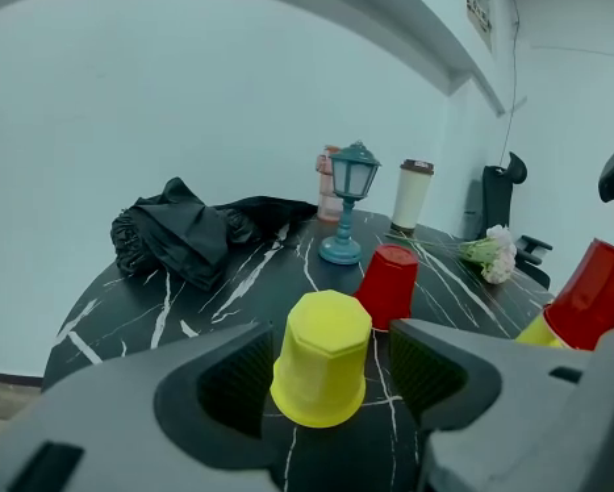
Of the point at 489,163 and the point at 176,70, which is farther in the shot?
the point at 489,163

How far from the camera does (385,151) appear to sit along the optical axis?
2.292 feet

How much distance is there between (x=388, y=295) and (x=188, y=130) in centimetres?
54.0

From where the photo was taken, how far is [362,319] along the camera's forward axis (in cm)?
12.4

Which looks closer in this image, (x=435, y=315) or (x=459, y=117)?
(x=435, y=315)

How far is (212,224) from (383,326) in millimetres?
251

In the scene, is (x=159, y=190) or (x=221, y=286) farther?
(x=159, y=190)

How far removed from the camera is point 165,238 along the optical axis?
21.0 cm

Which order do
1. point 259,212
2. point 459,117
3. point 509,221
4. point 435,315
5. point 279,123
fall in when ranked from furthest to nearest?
point 509,221, point 459,117, point 279,123, point 259,212, point 435,315

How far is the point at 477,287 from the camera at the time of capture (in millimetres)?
270

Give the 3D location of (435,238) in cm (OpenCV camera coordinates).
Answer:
(34.5, -1.4, 46.8)

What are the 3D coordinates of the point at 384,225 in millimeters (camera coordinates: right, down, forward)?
(217, -56, 525)

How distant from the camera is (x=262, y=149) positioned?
0.505 meters

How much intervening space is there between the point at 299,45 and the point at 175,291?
646 millimetres

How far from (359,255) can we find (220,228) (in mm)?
224

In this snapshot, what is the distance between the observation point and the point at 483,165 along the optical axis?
3.160 feet

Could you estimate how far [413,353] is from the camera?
82 mm

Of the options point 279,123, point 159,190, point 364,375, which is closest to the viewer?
point 364,375

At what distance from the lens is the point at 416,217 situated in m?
0.479

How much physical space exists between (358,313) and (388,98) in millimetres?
807

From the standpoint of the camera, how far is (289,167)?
0.564 metres

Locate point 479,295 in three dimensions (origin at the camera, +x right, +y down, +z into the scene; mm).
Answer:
(275, 88, 250)

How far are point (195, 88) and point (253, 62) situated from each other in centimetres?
16.1
